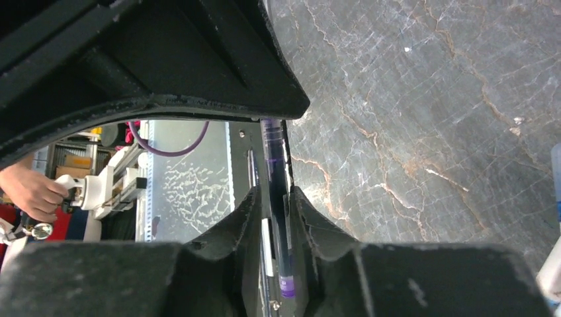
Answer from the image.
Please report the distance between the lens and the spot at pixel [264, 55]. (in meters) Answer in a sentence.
The camera is 0.122 m from the spot at pixel [264, 55].
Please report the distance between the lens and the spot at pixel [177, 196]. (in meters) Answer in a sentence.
The camera is 0.571 m from the spot at pixel [177, 196].
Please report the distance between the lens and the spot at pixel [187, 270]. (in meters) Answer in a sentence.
The camera is 0.035 m from the spot at pixel [187, 270].
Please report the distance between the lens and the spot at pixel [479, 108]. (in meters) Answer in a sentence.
The camera is 0.204 m from the spot at pixel [479, 108].
